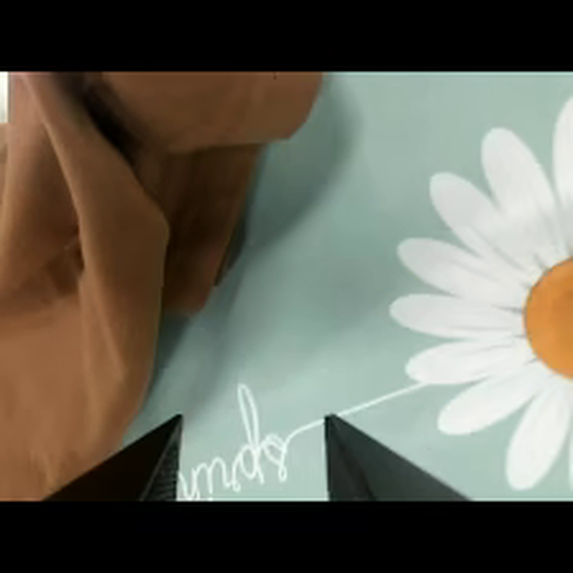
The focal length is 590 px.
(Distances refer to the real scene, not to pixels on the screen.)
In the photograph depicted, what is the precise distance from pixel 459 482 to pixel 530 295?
76 mm

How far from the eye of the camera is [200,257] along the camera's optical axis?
246 mm

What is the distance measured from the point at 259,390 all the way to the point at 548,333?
119 mm

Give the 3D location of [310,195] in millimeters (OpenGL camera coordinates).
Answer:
(22, 44, -212)

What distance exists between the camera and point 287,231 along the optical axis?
222mm

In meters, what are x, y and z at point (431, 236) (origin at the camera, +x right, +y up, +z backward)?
(0.060, 0.027, -0.192)

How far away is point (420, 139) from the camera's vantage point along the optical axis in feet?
0.604

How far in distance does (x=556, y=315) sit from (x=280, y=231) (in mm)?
99

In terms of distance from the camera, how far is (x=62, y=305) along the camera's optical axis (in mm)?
303

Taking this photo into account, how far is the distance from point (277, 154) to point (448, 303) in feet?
0.264

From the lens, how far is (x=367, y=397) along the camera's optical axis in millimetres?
226

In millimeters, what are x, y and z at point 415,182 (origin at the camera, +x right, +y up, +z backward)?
(54, 44, -189)

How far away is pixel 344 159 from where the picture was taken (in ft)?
0.657

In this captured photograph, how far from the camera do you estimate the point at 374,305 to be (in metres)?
0.211

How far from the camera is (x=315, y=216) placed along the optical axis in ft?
0.698

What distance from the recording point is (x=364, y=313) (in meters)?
0.215

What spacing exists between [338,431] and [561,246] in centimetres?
8.4

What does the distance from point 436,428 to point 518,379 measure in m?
0.036

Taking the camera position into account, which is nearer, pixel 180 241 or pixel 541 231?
pixel 541 231

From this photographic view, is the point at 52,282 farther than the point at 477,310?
Yes
